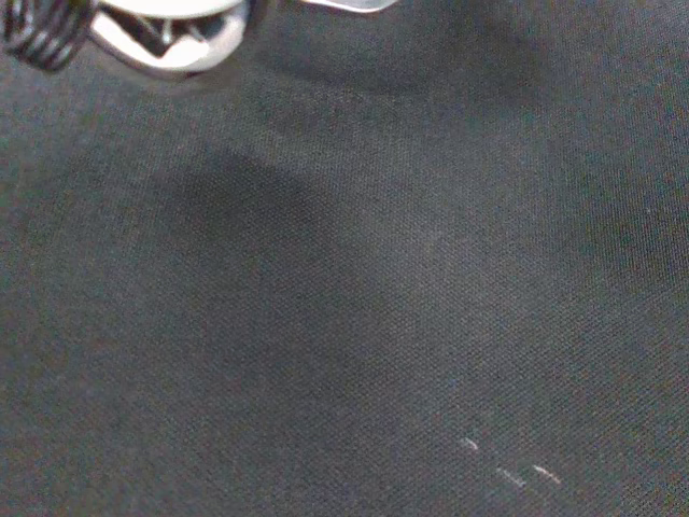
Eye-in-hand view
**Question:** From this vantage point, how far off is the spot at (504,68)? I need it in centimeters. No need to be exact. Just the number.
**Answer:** 16

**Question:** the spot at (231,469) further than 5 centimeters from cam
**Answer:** Yep

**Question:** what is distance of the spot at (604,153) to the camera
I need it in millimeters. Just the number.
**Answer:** 152

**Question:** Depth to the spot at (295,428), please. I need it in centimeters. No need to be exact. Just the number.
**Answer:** 12

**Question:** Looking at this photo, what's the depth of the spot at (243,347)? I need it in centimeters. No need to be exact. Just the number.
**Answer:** 12

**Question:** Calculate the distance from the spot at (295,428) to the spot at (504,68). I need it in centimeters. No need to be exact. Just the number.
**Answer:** 10

